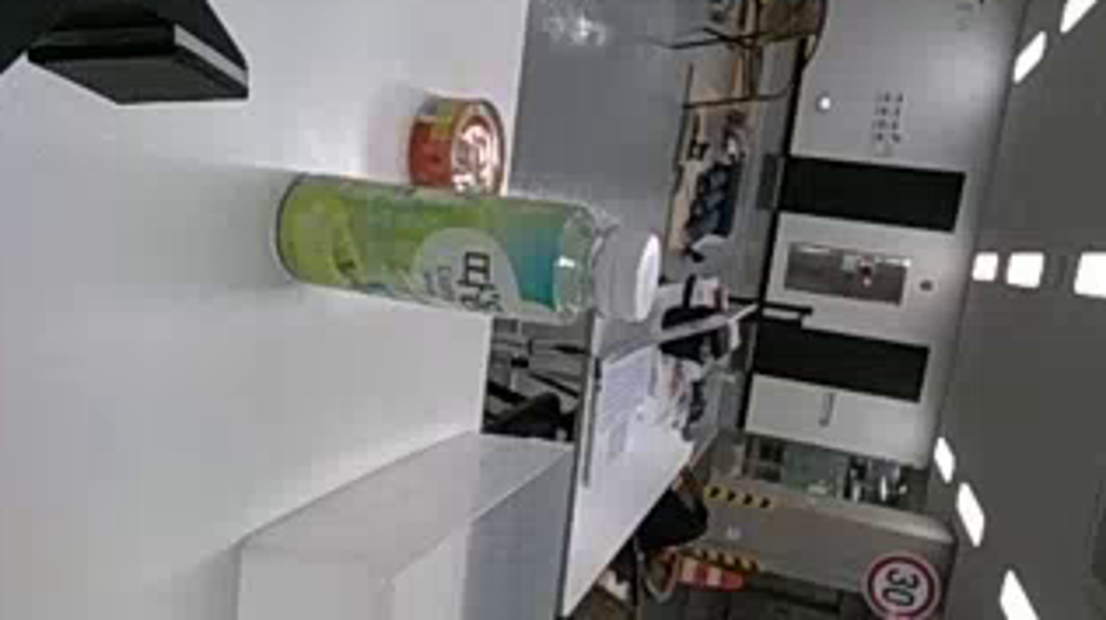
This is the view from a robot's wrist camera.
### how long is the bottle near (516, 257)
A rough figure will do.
18 cm, roughly.

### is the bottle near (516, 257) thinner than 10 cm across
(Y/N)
Y

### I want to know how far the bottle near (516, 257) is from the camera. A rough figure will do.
It's roughly 32 cm from the lens.

